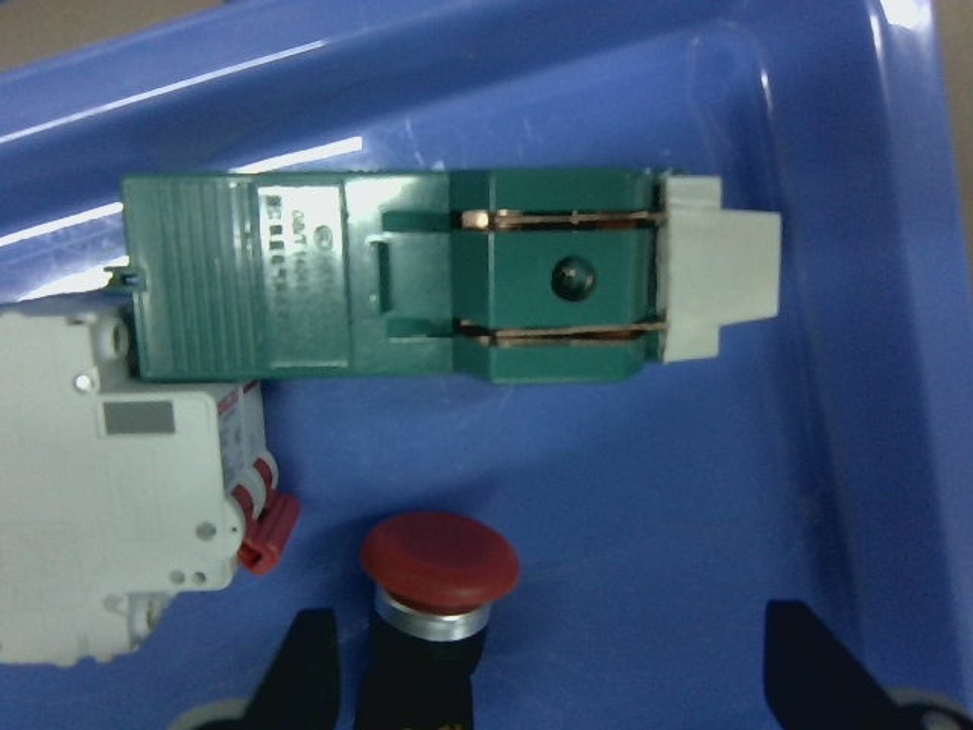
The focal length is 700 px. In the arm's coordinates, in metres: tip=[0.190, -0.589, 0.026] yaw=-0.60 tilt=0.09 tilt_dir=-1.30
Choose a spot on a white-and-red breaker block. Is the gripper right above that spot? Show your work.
White-and-red breaker block: at (122, 504)
Going straight down, the gripper lands at: (526, 550)
Offset right in the image ≈ -0.090 m
Offset up in the image ≈ 0.033 m
Image right, in the arm's axes = (cos(yaw), sin(yaw)) = (cos(-0.60), sin(-0.60)) = (0.825, -0.565)
Image up, in the arm's axes = (-sin(yaw), cos(yaw)) = (0.565, 0.825)
Move = offset right · image right + offset up · image up = -0.090 · (0.825, -0.565) + 0.033 · (0.565, 0.825) = (-0.056, 0.078) m
Goal = tip + move = (0.190, -0.589) + (-0.056, 0.078) = (0.134, -0.511) m
Length of the move = √((-0.056)² + 0.078²) = 0.096 m
Lined up (within 0.02 m)? 0.096 ≥ 0.02, so no
